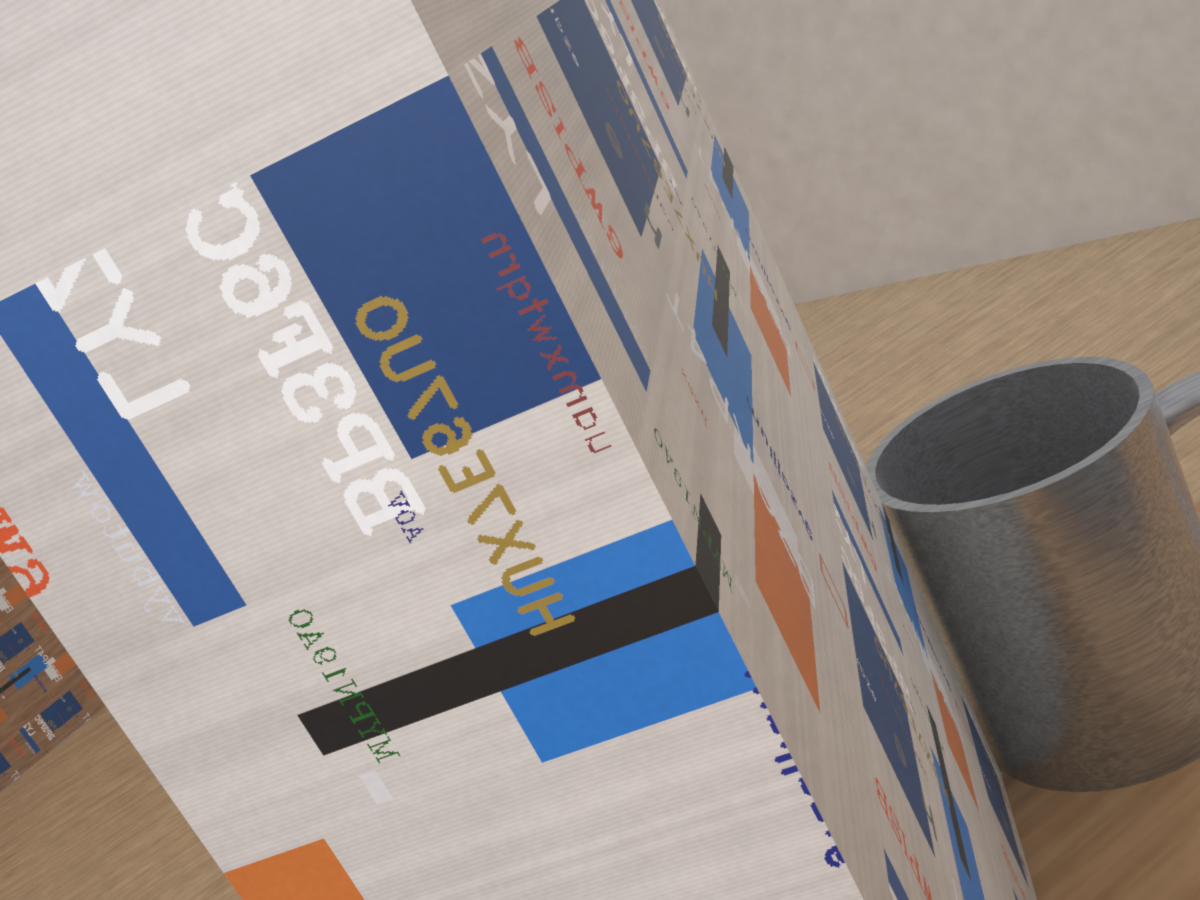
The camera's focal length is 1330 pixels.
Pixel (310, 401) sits 4.3 inches from the camera.
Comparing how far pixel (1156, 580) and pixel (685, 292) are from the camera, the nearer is pixel (685, 292).
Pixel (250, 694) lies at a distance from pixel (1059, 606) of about 8.8 inches.
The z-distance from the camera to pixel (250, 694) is 4.7 inches.
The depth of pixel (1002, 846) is 10.5 inches.
